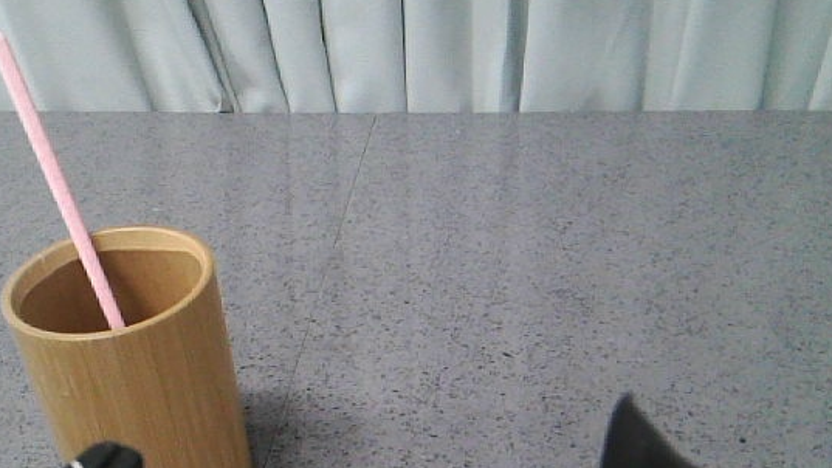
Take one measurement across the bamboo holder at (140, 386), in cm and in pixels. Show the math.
True size ≈ 7.5 cm
Edge pixels: (51, 428), (229, 356)
Size in pixels = √((229 - 51)² + (428 - 356)²) = 192 px
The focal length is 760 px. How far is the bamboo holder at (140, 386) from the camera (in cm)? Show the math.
Depth = focal length × true size / size in pixels = 760 × 7.5 / 192 = 29.7 cm
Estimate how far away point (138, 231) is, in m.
0.34
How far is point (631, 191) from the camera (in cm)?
59.7
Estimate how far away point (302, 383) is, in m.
0.44
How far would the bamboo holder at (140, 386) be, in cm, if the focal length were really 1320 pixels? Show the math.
Depth = focal length × true size / size in pixels = 1320 × 7.5 / 192 = 51.6 cm
